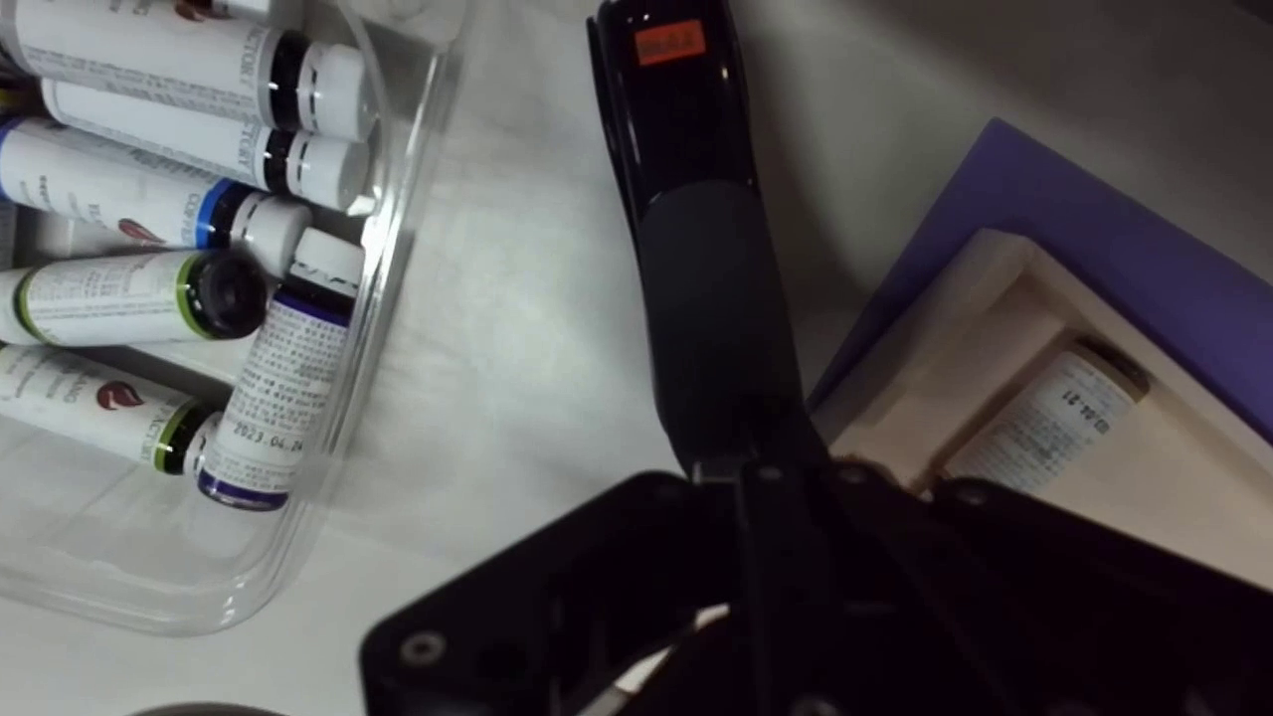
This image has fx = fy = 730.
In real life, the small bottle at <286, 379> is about 78 millimeters long.
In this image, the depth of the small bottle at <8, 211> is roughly 205 millimeters.
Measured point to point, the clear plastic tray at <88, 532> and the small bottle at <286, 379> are 74 millimeters apart.
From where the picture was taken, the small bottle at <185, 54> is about 164 millimeters away.
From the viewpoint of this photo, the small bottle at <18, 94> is 194 millimeters away.
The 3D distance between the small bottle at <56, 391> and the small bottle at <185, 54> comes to 110 millimeters.
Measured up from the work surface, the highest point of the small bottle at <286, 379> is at 41 millimeters.
